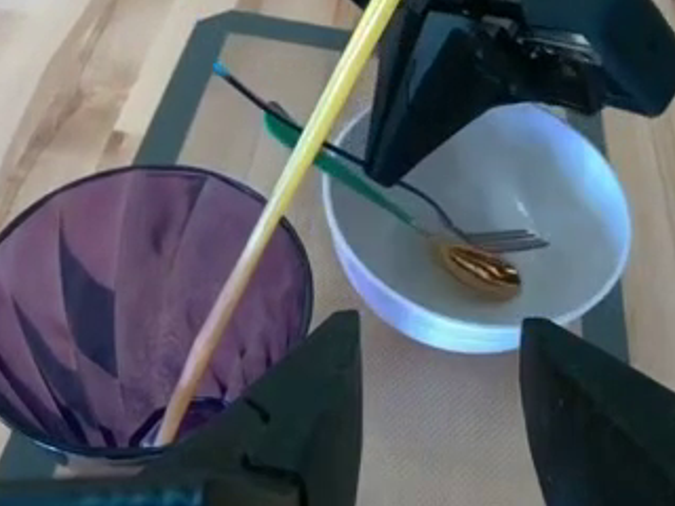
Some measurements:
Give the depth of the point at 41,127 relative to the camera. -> 465 millimetres
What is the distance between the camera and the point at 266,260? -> 240 millimetres
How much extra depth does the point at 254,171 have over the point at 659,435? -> 388 millimetres
